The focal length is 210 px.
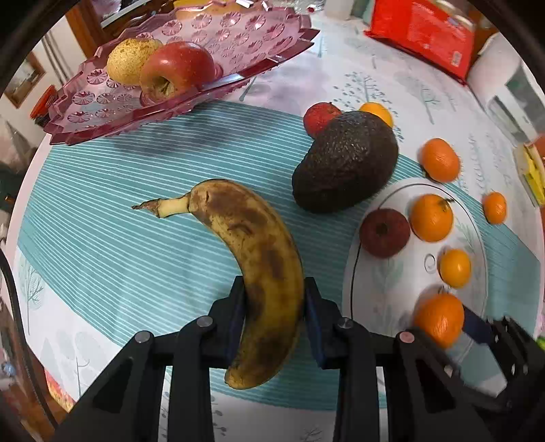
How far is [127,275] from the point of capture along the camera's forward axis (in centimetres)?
11.6

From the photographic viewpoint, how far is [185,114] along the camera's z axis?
15.0cm

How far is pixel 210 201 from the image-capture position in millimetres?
117

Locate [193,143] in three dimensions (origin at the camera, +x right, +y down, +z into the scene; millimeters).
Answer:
(-60, -67, 143)

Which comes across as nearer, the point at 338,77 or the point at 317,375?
the point at 317,375

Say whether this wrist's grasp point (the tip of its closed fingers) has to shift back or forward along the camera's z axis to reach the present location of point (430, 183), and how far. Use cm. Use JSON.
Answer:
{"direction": "forward", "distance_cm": 1.9}

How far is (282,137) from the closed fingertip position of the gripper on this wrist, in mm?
107

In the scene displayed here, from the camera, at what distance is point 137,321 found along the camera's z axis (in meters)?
0.109

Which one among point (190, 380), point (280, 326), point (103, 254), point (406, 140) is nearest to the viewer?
point (190, 380)

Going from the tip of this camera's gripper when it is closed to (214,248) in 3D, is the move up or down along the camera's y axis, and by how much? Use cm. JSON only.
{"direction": "up", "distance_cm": 2.4}

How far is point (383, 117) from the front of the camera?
0.128 meters

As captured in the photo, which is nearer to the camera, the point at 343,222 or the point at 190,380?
the point at 190,380

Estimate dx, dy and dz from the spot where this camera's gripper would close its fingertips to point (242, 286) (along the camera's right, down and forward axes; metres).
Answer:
(-0.015, -0.005, -0.022)

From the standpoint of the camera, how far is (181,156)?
5.50 inches

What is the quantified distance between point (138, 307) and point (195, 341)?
0.250 feet

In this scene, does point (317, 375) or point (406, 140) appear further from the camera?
point (406, 140)

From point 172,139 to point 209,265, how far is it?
0.346 ft

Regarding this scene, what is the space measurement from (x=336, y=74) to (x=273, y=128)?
0.401 ft

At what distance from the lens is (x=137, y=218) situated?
12.6 cm

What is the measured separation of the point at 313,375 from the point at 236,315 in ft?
0.237

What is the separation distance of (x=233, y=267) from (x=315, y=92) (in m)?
0.173

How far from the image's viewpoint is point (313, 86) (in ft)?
0.550

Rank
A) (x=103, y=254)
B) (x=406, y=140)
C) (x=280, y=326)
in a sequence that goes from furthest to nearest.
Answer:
(x=406, y=140) → (x=103, y=254) → (x=280, y=326)

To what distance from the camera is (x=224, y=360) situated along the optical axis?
65mm

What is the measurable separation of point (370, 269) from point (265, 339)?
0.264ft

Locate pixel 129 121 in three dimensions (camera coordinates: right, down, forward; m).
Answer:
(-0.067, -0.052, 0.072)

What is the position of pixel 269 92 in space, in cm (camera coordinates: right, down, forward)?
(-0.1, -12.6, 16.1)
